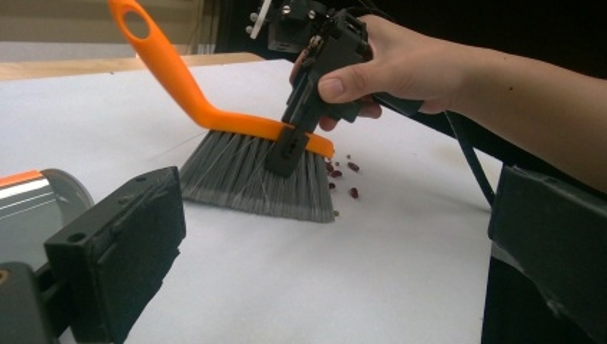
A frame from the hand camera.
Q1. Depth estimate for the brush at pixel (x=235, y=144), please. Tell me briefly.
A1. Close to 0.253 m.

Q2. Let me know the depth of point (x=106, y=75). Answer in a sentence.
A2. It's about 0.409 m away.

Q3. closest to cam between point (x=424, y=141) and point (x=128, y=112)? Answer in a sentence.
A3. Point (x=128, y=112) sits closer.

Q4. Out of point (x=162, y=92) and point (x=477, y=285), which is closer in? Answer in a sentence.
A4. That would be point (x=477, y=285).

